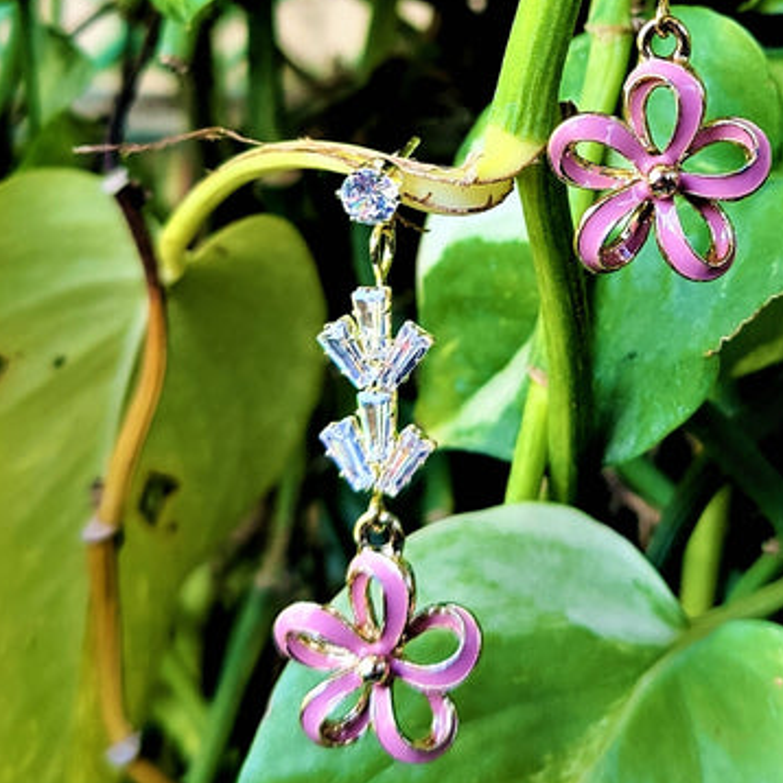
How far into the scene is the earring near (665,31), counting from the camera? Roughly 174 millimeters.
Which one's nearer, pixel (49,383) or the pink flower charm near (657,176)? The pink flower charm near (657,176) is closer to the camera.
Can you tell me whether pixel (22,622) or pixel (674,403) is closer to the camera? Pixel (674,403) is nearer the lens.
How far do you reckon pixel (526,173) is from the earring near (665,31)? Looks like 19 millimeters.
